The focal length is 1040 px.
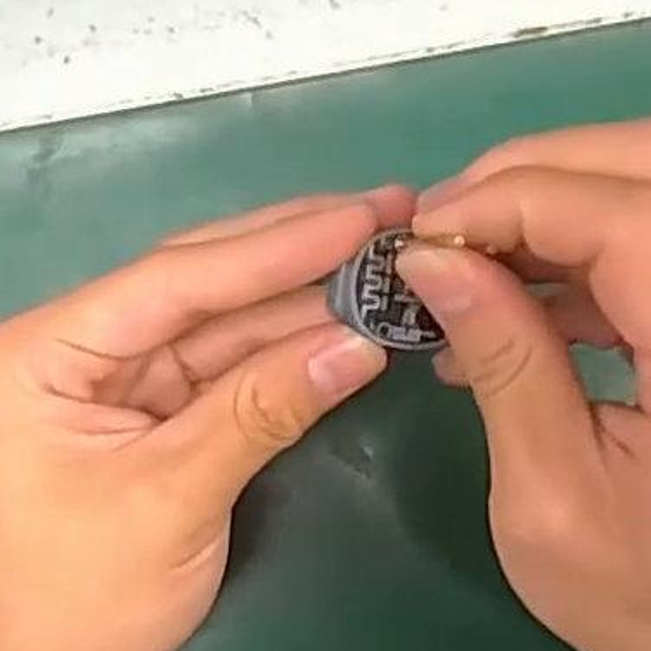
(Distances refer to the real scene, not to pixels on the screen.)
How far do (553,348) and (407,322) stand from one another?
0.030 m

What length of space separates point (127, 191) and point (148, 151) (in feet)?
0.045

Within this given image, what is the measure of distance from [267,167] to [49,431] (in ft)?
0.446

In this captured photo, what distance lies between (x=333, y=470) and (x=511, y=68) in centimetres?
13.3

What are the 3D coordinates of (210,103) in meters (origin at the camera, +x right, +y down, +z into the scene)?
(-0.035, -0.067, 0.315)

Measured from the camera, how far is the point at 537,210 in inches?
7.57

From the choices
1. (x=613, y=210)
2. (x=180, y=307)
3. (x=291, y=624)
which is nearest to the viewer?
(x=613, y=210)

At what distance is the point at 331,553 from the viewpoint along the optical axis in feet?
1.005

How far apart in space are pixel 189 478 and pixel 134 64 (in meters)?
0.155

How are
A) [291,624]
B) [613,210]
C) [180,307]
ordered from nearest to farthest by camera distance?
[613,210] < [180,307] < [291,624]

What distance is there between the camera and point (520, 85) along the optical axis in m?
0.325

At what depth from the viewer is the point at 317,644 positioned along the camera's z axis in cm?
30.1

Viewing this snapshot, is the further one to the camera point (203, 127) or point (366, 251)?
point (203, 127)

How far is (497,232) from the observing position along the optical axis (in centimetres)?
19.7

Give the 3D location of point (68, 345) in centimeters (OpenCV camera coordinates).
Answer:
(-5.3, 0.4, 21.1)

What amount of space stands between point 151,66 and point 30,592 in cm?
16.9

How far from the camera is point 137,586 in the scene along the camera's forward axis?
0.212m

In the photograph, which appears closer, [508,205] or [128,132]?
[508,205]

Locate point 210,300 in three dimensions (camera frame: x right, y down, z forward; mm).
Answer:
(-24, -5, 213)

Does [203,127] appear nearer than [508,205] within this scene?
No

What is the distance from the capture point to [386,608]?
0.305m

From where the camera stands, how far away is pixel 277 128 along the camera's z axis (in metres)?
0.317

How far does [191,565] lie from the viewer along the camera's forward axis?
0.217 m
